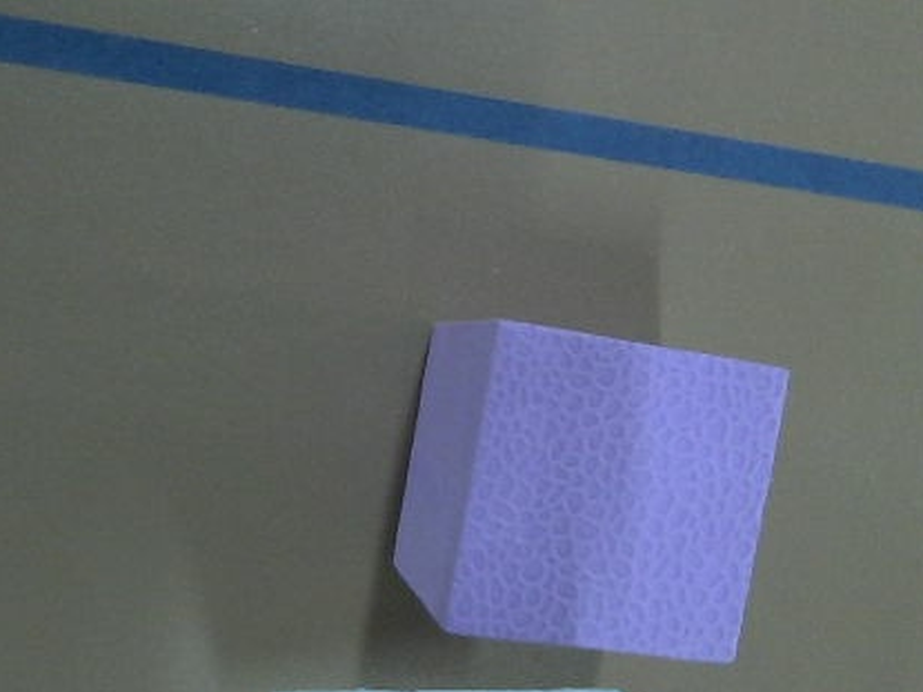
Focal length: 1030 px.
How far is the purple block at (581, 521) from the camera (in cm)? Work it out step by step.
Actual size ≈ 5.9 cm
Edge pixels: (561, 643), (612, 338)
Size in pixels = sqrt((612 - 561)^2 + (643 - 338)^2) = 309 px
Distance = focal length * actual size / size in pixels = 1030 * 5.9 / 309 = 19.7 cm
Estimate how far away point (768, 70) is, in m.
0.258
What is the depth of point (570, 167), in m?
0.252
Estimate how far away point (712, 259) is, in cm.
26.0
